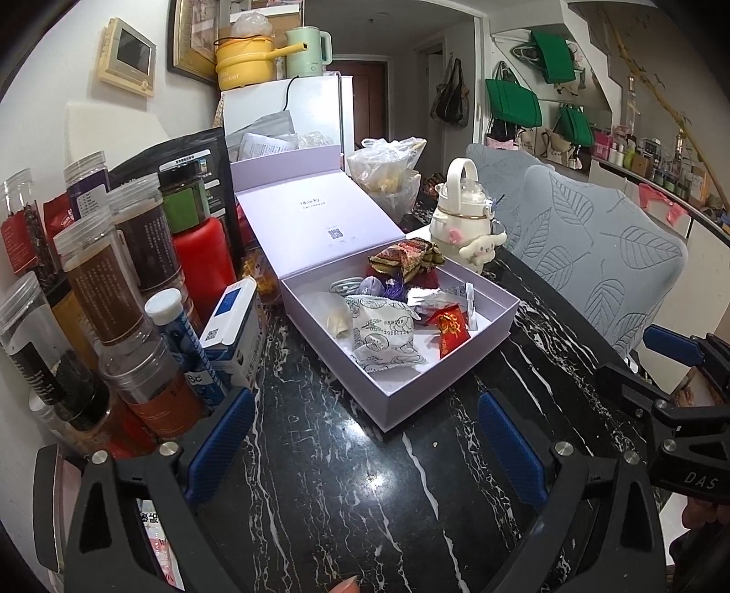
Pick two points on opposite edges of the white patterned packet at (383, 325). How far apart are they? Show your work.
Actual size: about 7.5 cm
Opposite edges: (379, 297), (390, 368)
Size in pixels = sqrt((390 - 379)^2 + (368 - 297)^2) = 72 px
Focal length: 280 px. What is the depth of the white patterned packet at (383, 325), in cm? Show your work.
Depth = focal length * actual size / size in pixels = 280 * 7.5 / 72 = 29.2 cm
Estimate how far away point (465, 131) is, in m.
1.783
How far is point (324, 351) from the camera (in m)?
0.307
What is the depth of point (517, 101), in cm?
130.0
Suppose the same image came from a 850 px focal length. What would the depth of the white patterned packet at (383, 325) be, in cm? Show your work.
Depth = focal length * actual size / size in pixels = 850 * 7.5 / 72 = 88.5 cm
